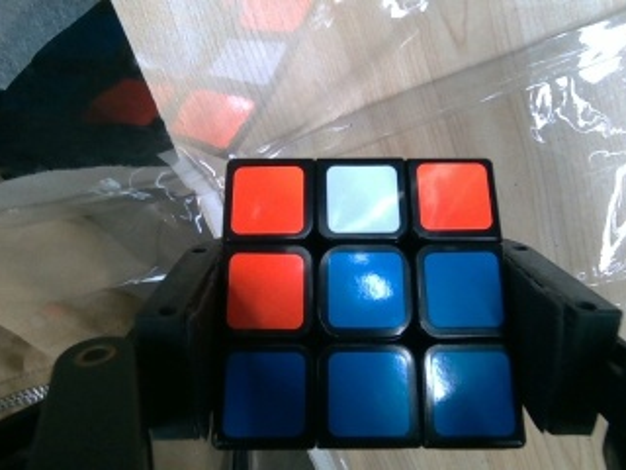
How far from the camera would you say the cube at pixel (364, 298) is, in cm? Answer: About 8.6 cm.
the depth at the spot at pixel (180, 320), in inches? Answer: About 2.6 in.
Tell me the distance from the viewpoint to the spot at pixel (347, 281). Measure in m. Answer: About 0.087 m.
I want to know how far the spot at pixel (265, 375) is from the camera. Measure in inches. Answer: About 3.2 in.
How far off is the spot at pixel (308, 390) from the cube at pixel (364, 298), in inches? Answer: About 0.8 in.
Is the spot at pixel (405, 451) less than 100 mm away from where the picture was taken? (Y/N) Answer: N.
